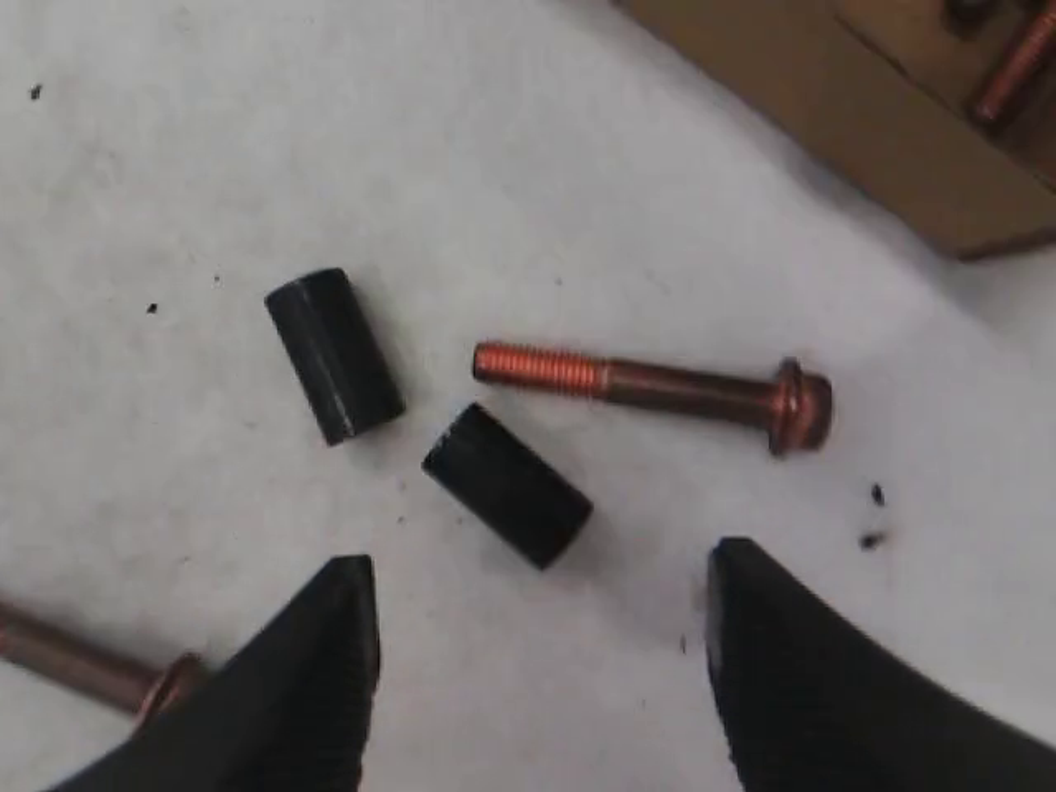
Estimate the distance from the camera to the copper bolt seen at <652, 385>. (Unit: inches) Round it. 6
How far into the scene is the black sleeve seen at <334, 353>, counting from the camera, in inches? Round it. 6
